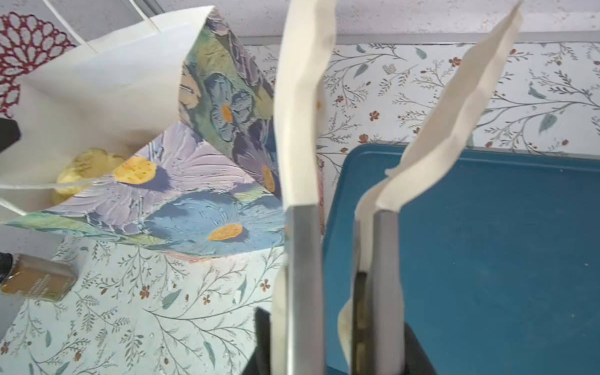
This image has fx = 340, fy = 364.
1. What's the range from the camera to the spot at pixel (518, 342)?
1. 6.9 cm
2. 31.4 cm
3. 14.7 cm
2
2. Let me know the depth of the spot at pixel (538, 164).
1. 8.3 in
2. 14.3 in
2
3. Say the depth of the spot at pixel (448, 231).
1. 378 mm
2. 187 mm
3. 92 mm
1
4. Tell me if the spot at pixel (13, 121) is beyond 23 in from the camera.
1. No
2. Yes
1
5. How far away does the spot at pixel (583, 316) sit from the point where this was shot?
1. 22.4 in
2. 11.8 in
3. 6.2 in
2
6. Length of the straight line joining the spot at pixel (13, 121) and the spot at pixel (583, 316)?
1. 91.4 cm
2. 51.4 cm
2
